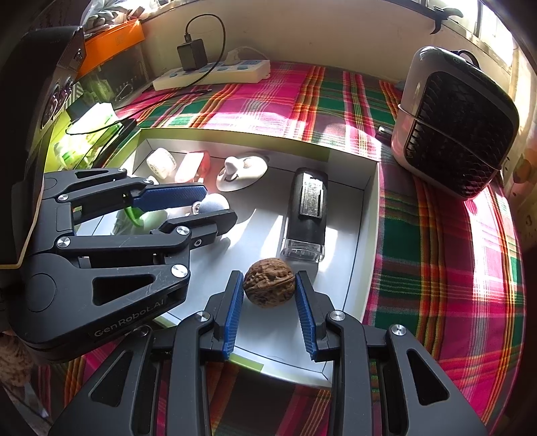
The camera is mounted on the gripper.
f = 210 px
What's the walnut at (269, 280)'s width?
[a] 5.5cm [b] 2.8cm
[b]
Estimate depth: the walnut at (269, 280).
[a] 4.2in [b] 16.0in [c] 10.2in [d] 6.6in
[a]
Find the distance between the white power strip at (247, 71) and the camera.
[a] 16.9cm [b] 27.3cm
[b]
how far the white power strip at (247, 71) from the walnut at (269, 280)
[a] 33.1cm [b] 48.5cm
[a]
